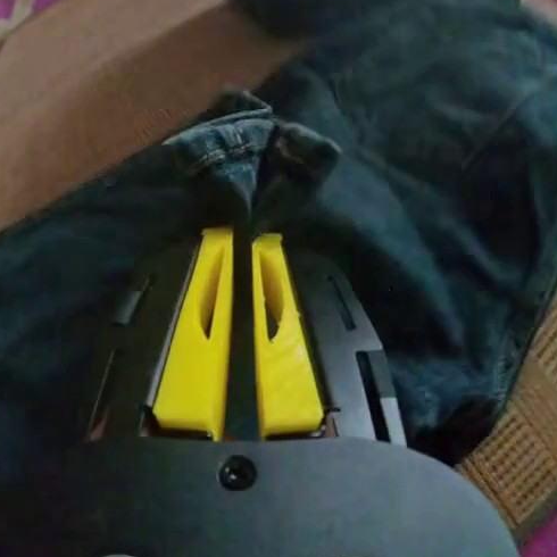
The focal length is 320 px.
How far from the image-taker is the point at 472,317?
21.0 cm

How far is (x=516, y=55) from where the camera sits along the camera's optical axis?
0.940 feet

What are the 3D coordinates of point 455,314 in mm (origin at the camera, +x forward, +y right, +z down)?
(212, 125, 28)

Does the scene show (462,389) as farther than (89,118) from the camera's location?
No

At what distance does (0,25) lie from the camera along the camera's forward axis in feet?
3.030

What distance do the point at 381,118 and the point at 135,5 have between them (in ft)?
2.764

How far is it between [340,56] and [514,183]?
0.269 metres

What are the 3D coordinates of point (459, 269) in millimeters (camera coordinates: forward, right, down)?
(224, 137, -3)

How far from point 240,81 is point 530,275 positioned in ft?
1.310

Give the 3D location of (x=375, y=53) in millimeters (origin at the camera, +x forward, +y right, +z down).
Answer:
(337, 132, -280)

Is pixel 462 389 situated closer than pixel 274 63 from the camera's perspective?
Yes

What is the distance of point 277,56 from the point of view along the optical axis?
390 millimetres

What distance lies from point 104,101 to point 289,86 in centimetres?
31.9

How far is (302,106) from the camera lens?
12.65 inches

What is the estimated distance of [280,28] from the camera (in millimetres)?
418

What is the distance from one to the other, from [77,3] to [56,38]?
0.389 m

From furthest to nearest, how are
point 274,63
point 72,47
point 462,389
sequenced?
point 72,47 → point 274,63 → point 462,389

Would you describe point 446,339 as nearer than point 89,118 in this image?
Yes

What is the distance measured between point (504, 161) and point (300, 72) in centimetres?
25.9

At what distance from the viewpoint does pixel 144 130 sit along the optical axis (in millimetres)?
371

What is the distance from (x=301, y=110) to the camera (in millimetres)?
318

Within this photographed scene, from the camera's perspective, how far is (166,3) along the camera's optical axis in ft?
1.906

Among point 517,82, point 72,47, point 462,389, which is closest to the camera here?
point 462,389
